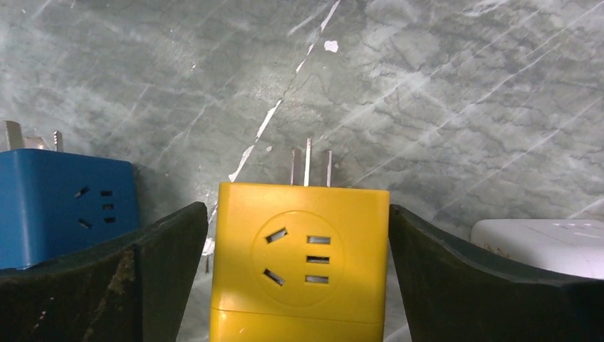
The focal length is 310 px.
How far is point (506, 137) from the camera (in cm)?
15.1
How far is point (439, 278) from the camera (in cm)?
8.8
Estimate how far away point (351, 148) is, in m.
0.159
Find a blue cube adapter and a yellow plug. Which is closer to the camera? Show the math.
Blue cube adapter: at (68, 192), depth ≈ 12.5 cm
Yellow plug: at (300, 256), depth ≈ 10.2 cm
Comparison: 10.2 < 12.5
Answer: yellow plug
